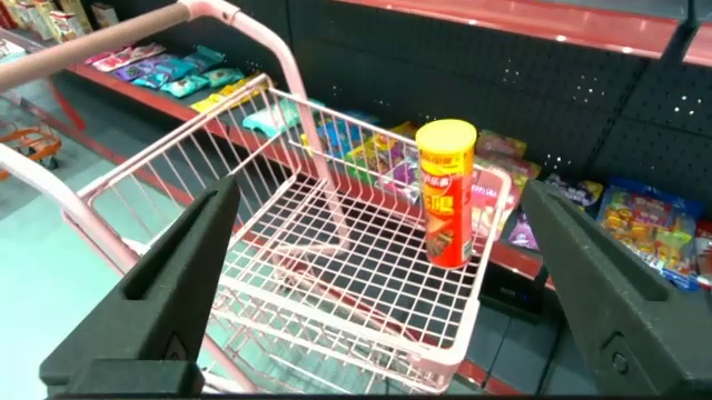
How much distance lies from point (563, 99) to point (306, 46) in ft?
2.219

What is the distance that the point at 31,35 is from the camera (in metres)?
1.618

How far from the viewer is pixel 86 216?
1.205 ft

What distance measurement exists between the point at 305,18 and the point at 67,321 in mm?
1220

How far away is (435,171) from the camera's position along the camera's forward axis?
0.423m

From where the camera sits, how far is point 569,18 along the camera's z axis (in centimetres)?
42.9

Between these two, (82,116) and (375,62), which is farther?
(82,116)

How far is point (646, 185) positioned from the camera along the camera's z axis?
743 mm

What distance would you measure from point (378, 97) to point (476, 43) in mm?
294

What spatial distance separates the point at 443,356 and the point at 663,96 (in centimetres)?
66.7

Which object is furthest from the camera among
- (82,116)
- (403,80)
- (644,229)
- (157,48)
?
(82,116)

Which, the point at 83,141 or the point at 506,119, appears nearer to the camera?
the point at 506,119

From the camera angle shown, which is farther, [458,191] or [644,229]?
[644,229]

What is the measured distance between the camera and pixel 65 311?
1203mm

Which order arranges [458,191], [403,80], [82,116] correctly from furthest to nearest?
[82,116] > [403,80] > [458,191]

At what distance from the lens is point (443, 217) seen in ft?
1.521

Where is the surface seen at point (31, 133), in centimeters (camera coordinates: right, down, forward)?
(-161.0, -36.6, 178.2)

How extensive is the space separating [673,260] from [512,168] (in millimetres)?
324

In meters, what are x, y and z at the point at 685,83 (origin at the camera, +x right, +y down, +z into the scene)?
(0.573, -0.216, 0.629)

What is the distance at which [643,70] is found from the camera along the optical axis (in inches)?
25.54

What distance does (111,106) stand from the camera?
6.104 feet

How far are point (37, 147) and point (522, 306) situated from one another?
7.033 ft

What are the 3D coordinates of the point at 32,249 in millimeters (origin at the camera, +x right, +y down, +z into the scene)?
(-1233, 160, 1371)
